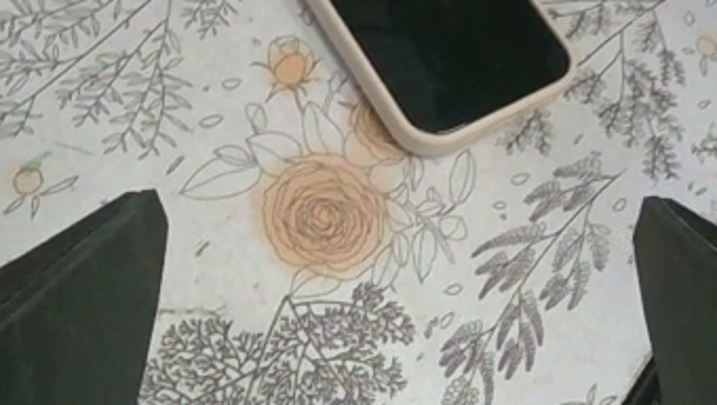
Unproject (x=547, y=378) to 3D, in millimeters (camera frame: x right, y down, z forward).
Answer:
(58, 53, 282)

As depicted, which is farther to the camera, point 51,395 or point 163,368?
point 163,368

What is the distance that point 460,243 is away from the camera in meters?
0.294

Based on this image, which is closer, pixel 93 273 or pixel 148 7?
pixel 93 273

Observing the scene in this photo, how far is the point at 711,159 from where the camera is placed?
32.7 centimetres

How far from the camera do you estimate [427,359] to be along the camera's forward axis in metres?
0.277

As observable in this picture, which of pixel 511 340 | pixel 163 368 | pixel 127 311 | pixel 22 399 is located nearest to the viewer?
pixel 22 399

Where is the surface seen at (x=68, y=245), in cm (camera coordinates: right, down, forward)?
(-3.8, 0.5, 12.3)

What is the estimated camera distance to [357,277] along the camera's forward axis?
28.3 cm

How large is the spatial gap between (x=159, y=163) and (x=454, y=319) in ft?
0.338

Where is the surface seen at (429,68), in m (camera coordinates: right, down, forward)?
(0.024, -0.045, 0.304)

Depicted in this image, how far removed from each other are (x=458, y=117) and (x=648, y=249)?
159mm

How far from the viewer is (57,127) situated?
283 millimetres

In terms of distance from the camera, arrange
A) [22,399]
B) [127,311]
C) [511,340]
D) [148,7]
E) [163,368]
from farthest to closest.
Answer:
[148,7], [511,340], [163,368], [127,311], [22,399]

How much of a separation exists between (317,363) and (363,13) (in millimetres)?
118

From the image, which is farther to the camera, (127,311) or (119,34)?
(119,34)

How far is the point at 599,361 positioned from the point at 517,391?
0.030 meters

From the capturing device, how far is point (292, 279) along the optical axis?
27.9 centimetres

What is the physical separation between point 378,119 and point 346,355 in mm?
80

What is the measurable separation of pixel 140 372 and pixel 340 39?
0.182m

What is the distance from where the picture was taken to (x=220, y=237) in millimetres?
279

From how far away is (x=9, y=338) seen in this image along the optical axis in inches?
3.82

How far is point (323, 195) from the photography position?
29.1 centimetres
